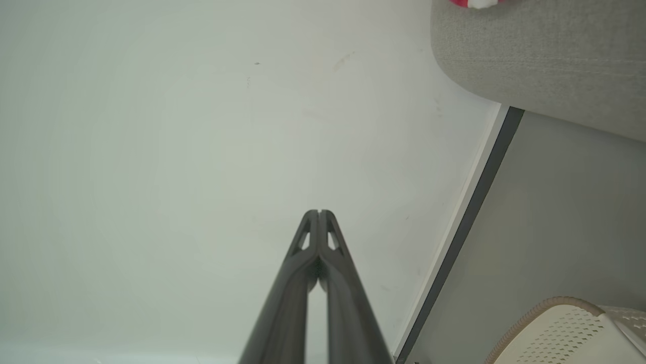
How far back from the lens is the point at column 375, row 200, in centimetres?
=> 62.5 centimetres.
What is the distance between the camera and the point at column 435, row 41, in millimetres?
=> 327 millimetres.
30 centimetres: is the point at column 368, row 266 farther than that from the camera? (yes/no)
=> Yes.
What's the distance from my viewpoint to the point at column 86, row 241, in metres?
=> 0.639 metres.
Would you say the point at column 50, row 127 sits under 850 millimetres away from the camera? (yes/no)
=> Yes.
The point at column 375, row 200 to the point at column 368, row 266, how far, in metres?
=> 0.220 metres.
